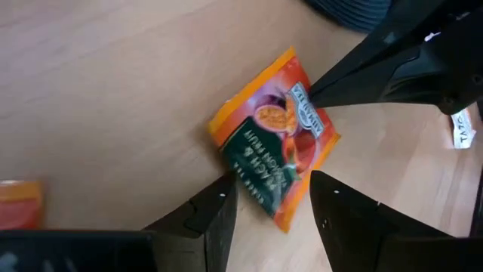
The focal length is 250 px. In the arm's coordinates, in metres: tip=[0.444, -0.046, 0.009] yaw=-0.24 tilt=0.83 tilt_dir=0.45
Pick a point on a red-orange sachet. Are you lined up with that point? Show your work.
Red-orange sachet: pixel (275, 135)
Where the gripper would land if it went straight down: (259, 181)
Error right in the picture ≈ 0.008 m
Error up in the picture ≈ 0.022 m
Picture right, in the arm's axes = (cos(yaw), sin(yaw)) = (cos(-0.24), sin(-0.24)) = (0.971, -0.238)
Picture up, in the arm's axes = (-sin(yaw), cos(yaw)) = (0.238, 0.971)
Move = error right · picture right + error up · picture up = 0.008 · (0.971, -0.238) + 0.022 · (0.238, 0.971) = (0.013, 0.019) m
Target = tip + move = (0.444, -0.046) + (0.013, 0.019) = (0.457, -0.027) m
Length of the move = √(0.013² + 0.019²) = 0.023 m
Lined up (within 0.02 m)? 0.023 ≥ 0.02, so no
